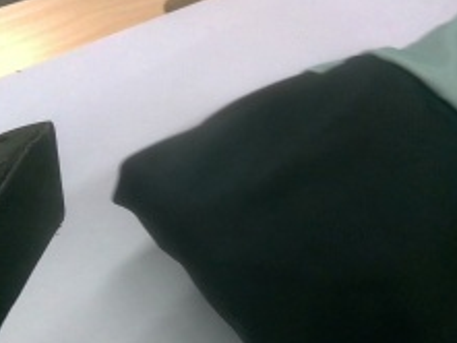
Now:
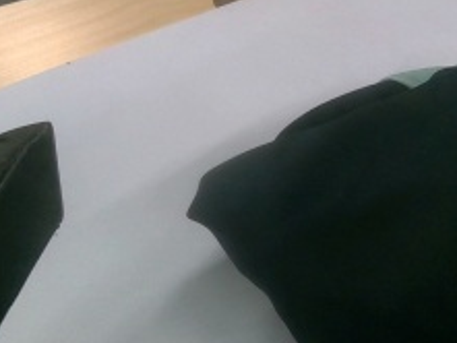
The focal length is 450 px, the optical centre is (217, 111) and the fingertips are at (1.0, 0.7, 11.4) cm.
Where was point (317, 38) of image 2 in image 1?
[257, 38]
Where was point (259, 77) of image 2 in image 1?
[201, 76]
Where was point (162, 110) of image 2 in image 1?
[108, 110]
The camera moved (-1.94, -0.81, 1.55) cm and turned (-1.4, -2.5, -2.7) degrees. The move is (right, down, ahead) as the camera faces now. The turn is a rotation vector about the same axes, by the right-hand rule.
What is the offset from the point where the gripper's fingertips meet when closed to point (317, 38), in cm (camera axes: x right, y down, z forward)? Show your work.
Match in image 1: (257, 38)
Lens distortion: small
Corrected for the turn = (257, 38) rotated by (1.4, 2.5, 2.7) degrees = (281, 29)
Disparity in x = 281 - 317 = -36 px
Pixels from centre = 281 - 217 = 64 px
Depth = (focal length × move right - pixels from centre × move ahead) / disparity = (450 × (-1.94) - 64 × 1.55) / (-36) = (-873 - 99.2) / (-36) = -972.2 / (-36) = 27.0 cm
Right of the camera = (x - centre x) × depth / focal length = (317 - 217) × 27.0 / 450 = 6.0 cm
Down from the camera = (y - centre y) × depth / focal length = (38 - 111) × 27.0 / 450 = -4.4 cm
Offset = (right, down, depth) - fingertips = (6.0, -4.4, 27.0) - (1.0, 0.7, 11.4) = (5.0, -5.1, 15.6) cm
Between the fingers? no
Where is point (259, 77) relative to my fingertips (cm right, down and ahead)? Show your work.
Match in image 1: (201, 76)
Lens distortion: small
Corrected for the turn = (201, 76) rotated by (1.4, 2.5, 2.7) degrees = (223, 65)
Disparity in x = 223 - 259 = -36 px
Pixels from centre = 223 - 217 = 6 px
Depth = (focal length × move right - pixels from centre × move ahead) / disparity = (450 × (-1.94) - 6 × 1.55) / (-36) = (-873 - 9.3) / (-36) = -882.3 / (-36) = 24.5 cm
Right of the camera = (x - centre x) × depth / focal length = (259 - 217) × 24.5 / 450 = 2.3 cm
Down from the camera = (y - centre y) × depth / focal length = (77 - 111) × 24.5 / 450 = -1.9 cm
Offset = (right, down, depth) - fingertips = (2.3, -1.9, 24.5) - (1.0, 0.7, 11.4) = (1.3, -2.6, 13.1) cm
Between the fingers? no
